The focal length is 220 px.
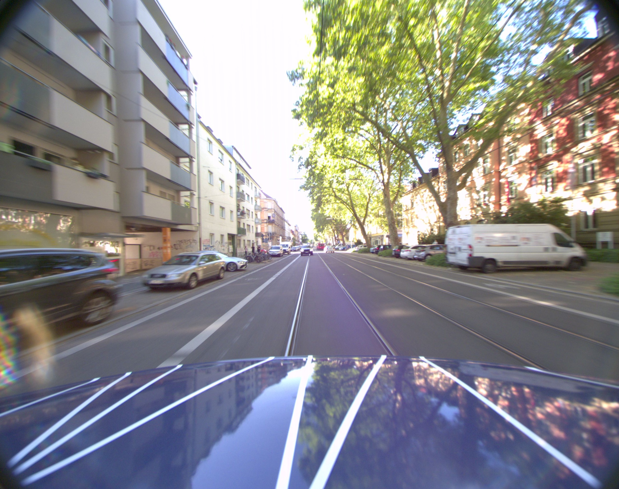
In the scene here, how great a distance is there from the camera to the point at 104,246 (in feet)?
37.9

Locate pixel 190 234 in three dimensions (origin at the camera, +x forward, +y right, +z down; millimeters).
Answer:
(21171, -11746, -1213)

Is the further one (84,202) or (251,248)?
(251,248)

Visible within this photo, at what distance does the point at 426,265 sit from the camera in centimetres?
1592

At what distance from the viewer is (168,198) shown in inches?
671

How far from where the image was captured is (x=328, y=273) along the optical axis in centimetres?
1254

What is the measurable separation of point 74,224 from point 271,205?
5439cm

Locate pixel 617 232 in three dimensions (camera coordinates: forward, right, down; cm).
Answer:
(1473, 2079, -100)

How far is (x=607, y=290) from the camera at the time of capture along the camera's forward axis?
6408mm

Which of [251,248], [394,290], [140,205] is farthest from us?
[251,248]

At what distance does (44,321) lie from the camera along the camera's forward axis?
12.6 ft

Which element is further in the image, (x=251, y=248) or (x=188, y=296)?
(x=251, y=248)

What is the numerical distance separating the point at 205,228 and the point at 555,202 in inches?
1148

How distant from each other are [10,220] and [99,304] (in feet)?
24.8

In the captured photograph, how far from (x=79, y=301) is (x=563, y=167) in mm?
30112

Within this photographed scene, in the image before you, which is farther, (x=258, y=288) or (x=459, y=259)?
(x=459, y=259)

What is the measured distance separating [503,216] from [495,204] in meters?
5.14

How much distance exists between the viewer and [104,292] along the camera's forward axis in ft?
16.2

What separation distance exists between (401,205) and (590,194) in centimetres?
3636

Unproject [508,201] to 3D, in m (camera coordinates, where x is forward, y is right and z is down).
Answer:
(20.06, 18.26, -4.22)

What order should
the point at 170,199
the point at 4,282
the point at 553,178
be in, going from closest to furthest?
the point at 4,282 → the point at 170,199 → the point at 553,178

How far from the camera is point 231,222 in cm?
2928

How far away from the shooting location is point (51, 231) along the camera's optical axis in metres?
9.36
